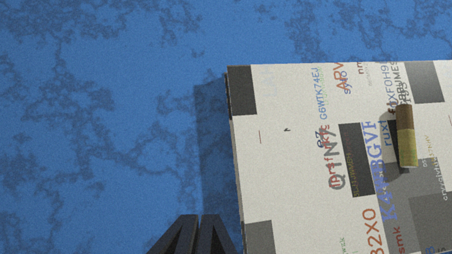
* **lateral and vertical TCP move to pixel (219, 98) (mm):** right by 0 and up by 16
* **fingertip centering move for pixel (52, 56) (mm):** left by 105 and up by 46
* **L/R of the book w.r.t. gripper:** right
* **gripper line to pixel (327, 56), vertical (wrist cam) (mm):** up by 42
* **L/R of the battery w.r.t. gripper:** right
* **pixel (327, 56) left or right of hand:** right
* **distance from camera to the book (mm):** 180
